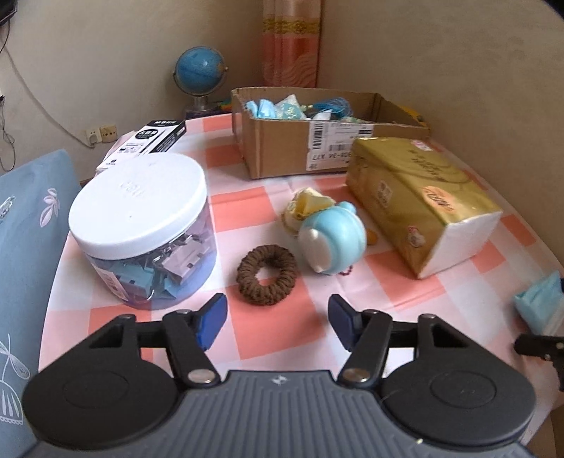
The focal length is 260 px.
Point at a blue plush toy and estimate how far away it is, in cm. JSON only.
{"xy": [331, 243], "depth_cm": 16.4}
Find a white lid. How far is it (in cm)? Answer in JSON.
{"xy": [141, 218], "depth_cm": 13.0}
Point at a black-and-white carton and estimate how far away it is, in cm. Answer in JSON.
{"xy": [155, 139], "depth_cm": 31.6}
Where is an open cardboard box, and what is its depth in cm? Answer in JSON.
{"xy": [282, 148], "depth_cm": 25.2}
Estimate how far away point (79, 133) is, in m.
0.935
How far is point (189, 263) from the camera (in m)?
0.165
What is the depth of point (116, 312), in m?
0.162
